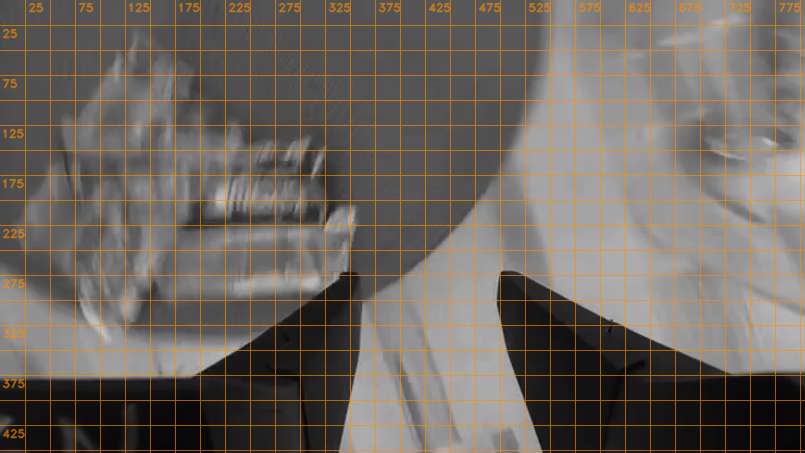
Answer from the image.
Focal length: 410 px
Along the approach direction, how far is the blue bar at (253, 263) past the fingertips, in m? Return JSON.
{"result_m": 0.089}
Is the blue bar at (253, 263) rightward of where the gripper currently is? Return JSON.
{"result": false}
